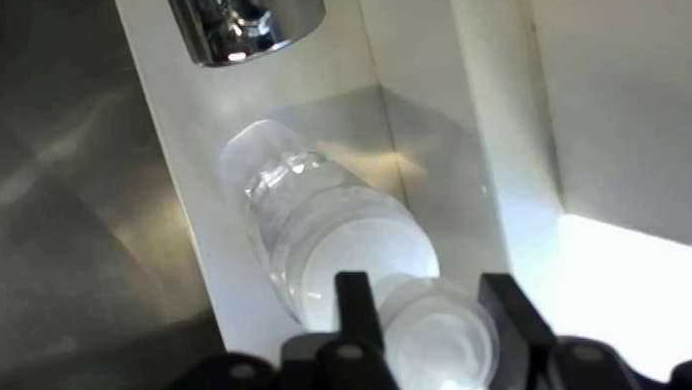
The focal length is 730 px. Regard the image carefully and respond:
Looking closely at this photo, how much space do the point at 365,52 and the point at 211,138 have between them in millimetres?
77

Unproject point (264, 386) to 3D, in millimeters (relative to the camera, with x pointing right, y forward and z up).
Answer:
(-13, 116, -31)

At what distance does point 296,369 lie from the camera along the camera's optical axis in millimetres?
127

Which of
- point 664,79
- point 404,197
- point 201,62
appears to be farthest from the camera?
point 404,197

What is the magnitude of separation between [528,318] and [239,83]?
0.201m

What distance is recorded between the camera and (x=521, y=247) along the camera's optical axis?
241 millimetres

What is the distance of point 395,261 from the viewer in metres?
0.198

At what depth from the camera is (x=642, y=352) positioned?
25.7cm

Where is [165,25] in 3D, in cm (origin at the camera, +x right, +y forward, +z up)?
(-7.5, 30.6, 7.0)

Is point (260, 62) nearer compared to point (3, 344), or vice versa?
point (260, 62)

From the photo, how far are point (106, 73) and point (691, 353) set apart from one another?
1.192ft

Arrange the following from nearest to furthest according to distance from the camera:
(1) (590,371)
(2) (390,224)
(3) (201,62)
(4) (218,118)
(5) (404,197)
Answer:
(1) (590,371) → (2) (390,224) → (3) (201,62) → (4) (218,118) → (5) (404,197)

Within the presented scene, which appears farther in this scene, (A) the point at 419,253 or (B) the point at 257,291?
(B) the point at 257,291

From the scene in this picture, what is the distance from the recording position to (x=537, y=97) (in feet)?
0.774

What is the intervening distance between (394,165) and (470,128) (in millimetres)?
97

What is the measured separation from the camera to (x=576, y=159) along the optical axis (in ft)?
0.749

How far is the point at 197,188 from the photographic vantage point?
1.037ft

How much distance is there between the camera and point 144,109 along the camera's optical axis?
470 millimetres

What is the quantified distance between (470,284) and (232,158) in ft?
0.362

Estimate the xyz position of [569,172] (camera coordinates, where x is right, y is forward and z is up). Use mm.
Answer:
(68, 234, 6)

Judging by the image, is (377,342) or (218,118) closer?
(377,342)

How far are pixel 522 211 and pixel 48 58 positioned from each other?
337mm

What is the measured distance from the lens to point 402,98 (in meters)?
0.304
